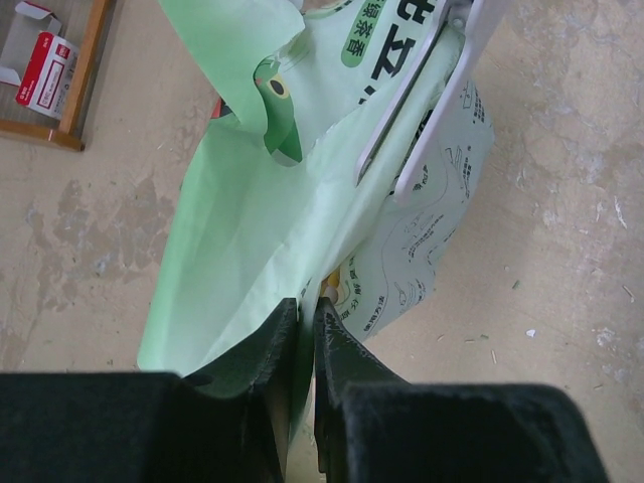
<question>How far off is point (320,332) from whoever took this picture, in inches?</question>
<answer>4.3</answer>
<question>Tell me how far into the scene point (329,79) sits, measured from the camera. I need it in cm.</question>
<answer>19.0</answer>
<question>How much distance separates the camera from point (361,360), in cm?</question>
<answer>9.0</answer>
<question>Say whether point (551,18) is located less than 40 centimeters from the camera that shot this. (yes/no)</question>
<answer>Yes</answer>
